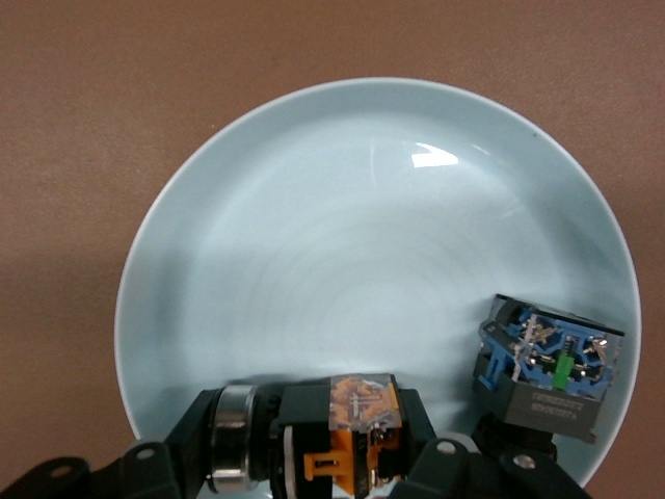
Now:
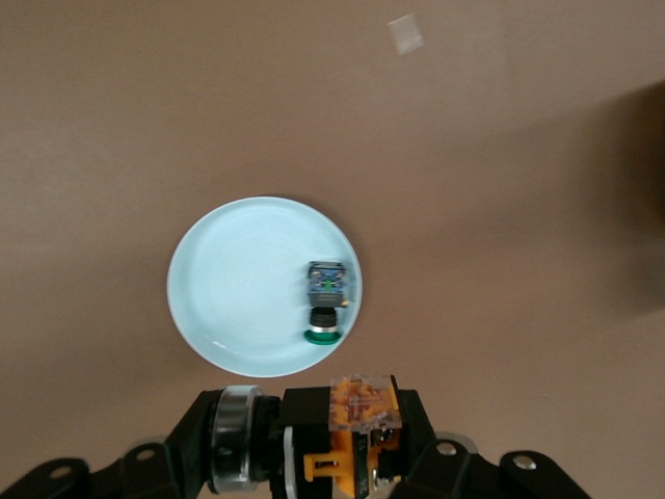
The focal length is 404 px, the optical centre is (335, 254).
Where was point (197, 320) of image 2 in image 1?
[183, 390]
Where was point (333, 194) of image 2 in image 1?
[590, 136]
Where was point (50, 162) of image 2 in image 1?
out of view
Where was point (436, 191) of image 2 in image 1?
out of view
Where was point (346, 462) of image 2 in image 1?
moved
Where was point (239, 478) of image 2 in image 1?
moved
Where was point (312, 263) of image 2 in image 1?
[510, 300]
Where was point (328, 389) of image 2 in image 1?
on the gripper
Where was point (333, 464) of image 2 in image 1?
moved
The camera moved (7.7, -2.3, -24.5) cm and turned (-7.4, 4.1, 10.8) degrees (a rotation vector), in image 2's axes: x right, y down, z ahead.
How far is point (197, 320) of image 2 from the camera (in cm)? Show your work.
In image 1: (183, 390)
Lens distortion: small
Without the rotation = (183, 390) rotated by (7.4, -4.1, -10.8) degrees = (179, 365)
Parallax in y = 365 - 320 = 45 px
Pixels from centre = 365 - 254 = 111 px
Depth = (focal length * move down - pixels from centre * move ahead) / parallax = (404 * (-2.3) - 111 * (-24.5)) / 45 = (-929.2 - (-2719.5)) / 45 = 1790.3 / 45 = 39.8 cm
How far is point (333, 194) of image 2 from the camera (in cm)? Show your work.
In image 1: (590, 136)
Lens distortion: small
Without the rotation = (590, 136) rotated by (7.4, -4.1, -10.8) degrees = (532, 38)
Parallax in x = 532 - 333 = 199 px
Pixels from centre = 532 - 335 = 197 px
Depth = (focal length * move right - pixels from centre * move ahead) / parallax = (404 * 7.7 - 197 * (-24.5)) / 199 = (3110.8 - (-4826.5)) / 199 = 7937.3 / 199 = 39.9 cm
